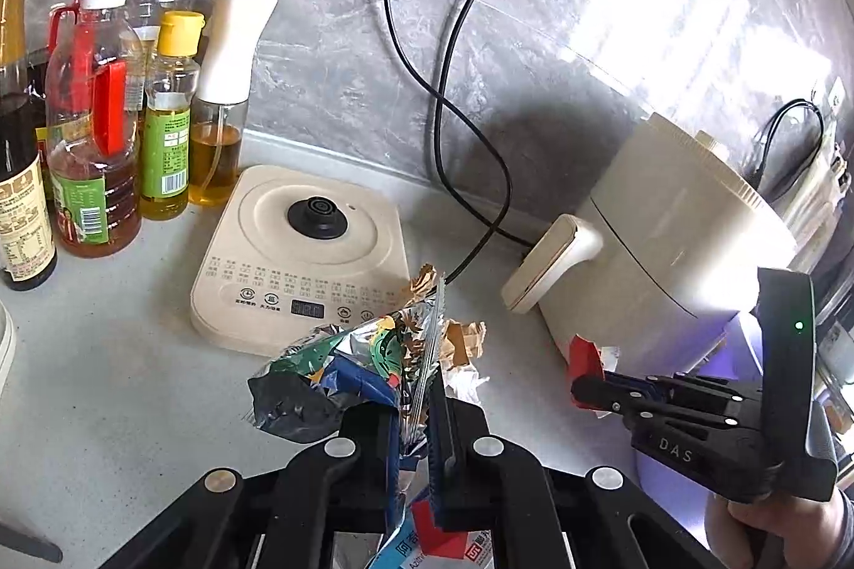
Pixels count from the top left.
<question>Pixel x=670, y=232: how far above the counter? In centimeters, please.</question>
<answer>Approximately 17.3 centimeters</answer>
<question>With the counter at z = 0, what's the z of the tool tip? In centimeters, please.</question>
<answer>Approximately 12.8 centimeters</answer>
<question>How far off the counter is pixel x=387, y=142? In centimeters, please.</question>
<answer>Approximately 7.8 centimeters</answer>
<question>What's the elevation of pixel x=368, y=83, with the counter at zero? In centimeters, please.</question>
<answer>Approximately 13.5 centimeters</answer>
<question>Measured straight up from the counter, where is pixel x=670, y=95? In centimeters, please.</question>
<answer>Approximately 28.8 centimeters</answer>
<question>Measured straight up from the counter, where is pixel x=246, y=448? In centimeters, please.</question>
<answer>Approximately 0.0 centimeters</answer>
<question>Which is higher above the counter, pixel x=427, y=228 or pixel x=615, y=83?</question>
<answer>Pixel x=615, y=83</answer>
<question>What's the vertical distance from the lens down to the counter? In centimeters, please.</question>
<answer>Approximately 23.3 centimeters</answer>
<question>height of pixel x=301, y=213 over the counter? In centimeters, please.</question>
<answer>Approximately 3.1 centimeters</answer>
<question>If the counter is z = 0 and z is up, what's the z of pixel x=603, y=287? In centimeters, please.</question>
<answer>Approximately 9.1 centimeters</answer>
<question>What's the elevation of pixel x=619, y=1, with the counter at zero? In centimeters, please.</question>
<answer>Approximately 34.4 centimeters</answer>
